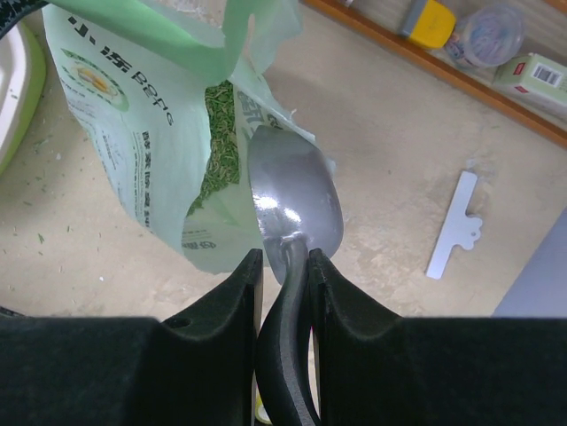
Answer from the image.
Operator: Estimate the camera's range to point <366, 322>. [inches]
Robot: 2.9
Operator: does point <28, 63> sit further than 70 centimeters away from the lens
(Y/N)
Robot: N
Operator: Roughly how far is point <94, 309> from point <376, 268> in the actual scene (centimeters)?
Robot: 39.4
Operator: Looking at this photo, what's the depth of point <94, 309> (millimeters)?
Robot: 478
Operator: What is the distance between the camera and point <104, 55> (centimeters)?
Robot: 18.2
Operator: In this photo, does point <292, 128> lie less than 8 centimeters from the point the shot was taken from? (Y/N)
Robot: N
